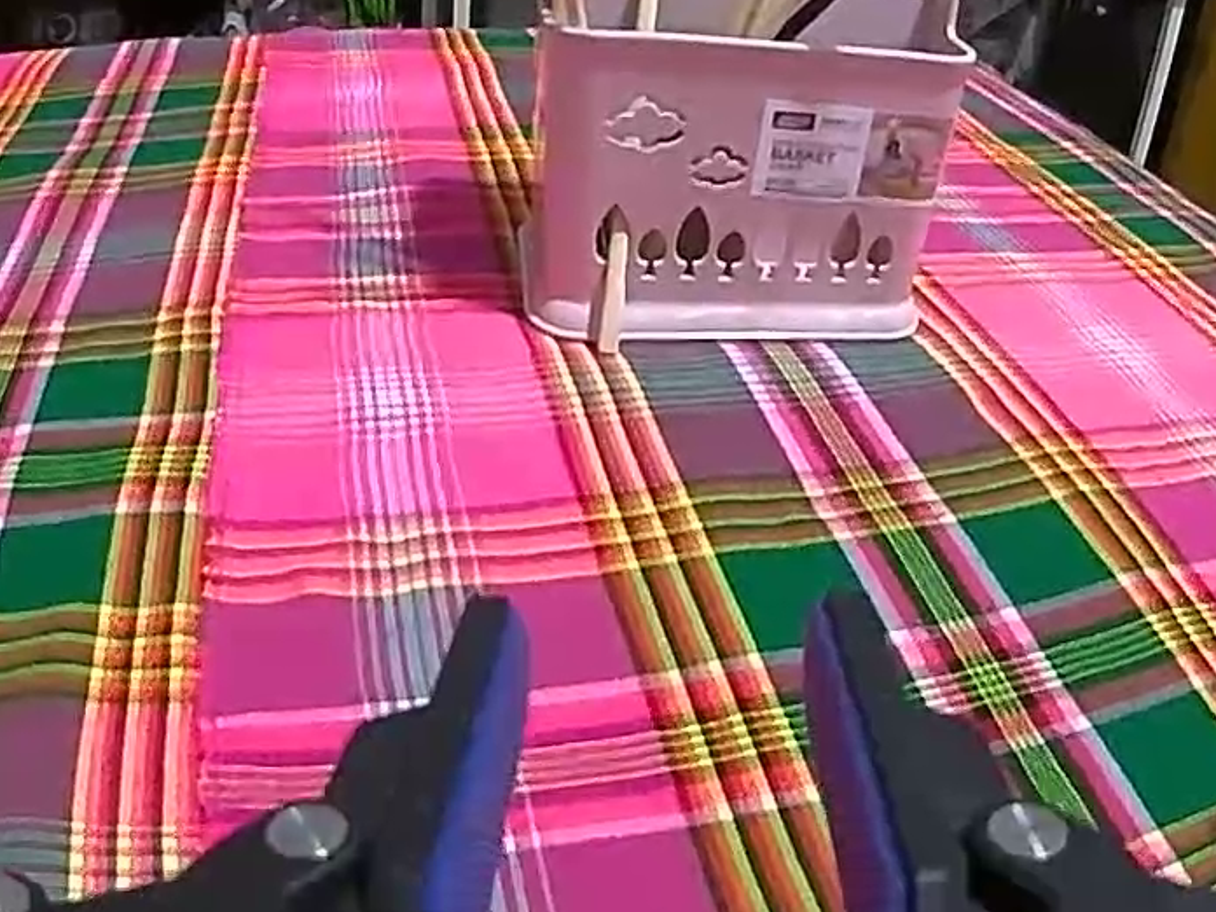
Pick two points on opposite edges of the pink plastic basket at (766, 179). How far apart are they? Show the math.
Real span ≈ 14.3 cm
Opposite edges: (536, 114), (951, 140)
Apparent span = √((951 - 536)² + (140 - 114)²) = 416 px
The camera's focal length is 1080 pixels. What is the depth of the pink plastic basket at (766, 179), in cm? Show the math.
Distance = focal length · real span / apparent span = 1080 · 14.3 / 416 = 37.1 cm
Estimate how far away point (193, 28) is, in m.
1.330
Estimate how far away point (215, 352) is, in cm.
33.9
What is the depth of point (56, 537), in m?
0.257
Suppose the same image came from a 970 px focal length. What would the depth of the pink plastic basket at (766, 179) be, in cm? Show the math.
Distance = focal length · real span / apparent span = 970 · 14.3 / 416 = 33.3 cm
